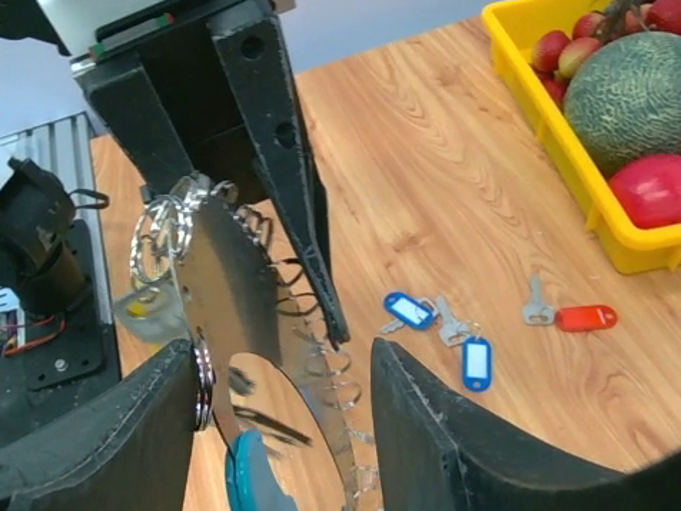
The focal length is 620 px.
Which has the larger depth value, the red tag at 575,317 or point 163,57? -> The red tag at 575,317
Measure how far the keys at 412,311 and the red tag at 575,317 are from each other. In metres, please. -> Approximately 0.130 m
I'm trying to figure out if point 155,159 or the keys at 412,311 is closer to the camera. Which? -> Point 155,159
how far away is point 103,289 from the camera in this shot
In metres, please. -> Approximately 0.579 m
